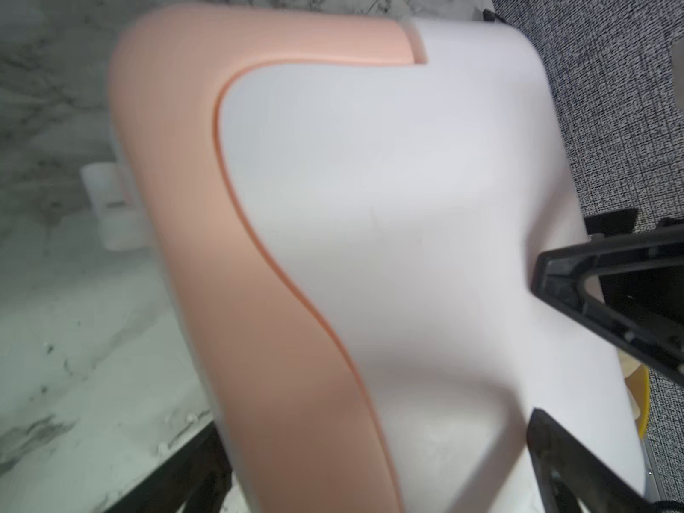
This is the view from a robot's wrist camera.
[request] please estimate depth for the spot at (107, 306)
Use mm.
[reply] About 173 mm
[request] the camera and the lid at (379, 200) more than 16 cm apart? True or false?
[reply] False
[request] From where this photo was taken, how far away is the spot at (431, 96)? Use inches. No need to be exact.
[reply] About 3 in
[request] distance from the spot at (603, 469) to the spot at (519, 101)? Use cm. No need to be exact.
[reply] About 11 cm
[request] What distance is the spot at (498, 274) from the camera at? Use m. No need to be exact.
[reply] About 0.09 m
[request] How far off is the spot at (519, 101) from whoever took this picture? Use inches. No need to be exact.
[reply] About 4 in
